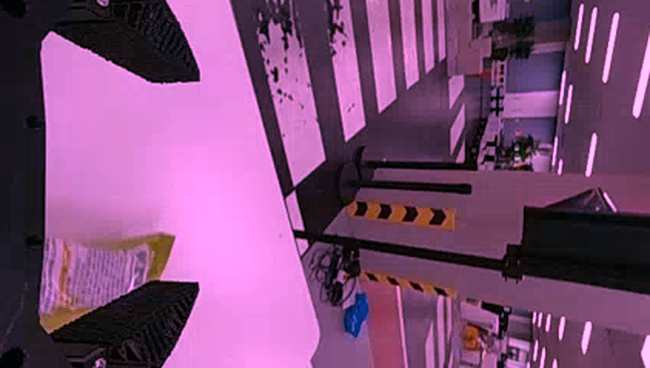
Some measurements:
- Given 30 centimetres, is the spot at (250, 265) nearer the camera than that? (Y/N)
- N
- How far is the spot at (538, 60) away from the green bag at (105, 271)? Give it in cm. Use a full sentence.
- The direct distance between the spot at (538, 60) and the green bag at (105, 271) works out to 1473 centimetres.
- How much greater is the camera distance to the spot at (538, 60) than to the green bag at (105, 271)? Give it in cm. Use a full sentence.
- The distance from the camera to the spot at (538, 60) exceeds that to the green bag at (105, 271) by 1156 centimetres.
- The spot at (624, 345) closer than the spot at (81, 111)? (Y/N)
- N
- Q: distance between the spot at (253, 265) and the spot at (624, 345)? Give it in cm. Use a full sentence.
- The real-world distance between the spot at (253, 265) and the spot at (624, 345) is approximately 651 centimetres.
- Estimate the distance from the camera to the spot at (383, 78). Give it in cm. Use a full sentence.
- The distance from the camera to the spot at (383, 78) comes out to 315 centimetres.
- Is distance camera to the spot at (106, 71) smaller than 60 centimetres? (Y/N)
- Y
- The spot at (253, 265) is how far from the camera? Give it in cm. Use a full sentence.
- The spot at (253, 265) sits 55 centimetres from the camera.
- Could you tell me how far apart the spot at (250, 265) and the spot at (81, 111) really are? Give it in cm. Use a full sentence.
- Measured point to point, the spot at (250, 265) and the spot at (81, 111) are 32 centimetres apart.
